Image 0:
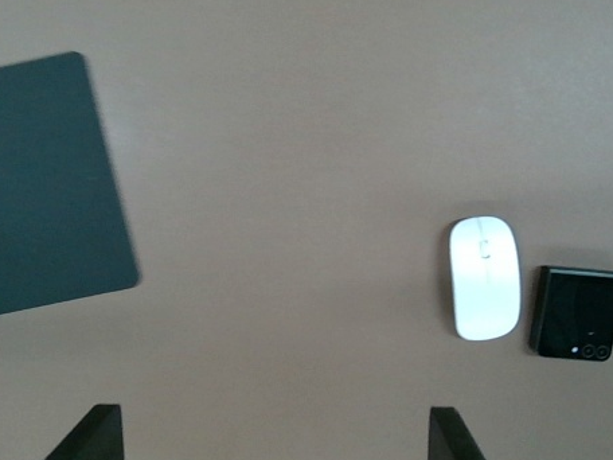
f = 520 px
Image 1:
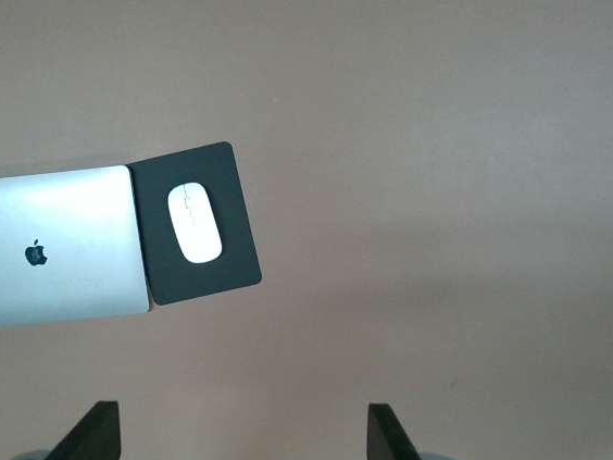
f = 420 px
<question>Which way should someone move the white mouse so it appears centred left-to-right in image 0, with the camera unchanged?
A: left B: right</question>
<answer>A</answer>
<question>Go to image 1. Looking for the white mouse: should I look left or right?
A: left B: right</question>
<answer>A</answer>
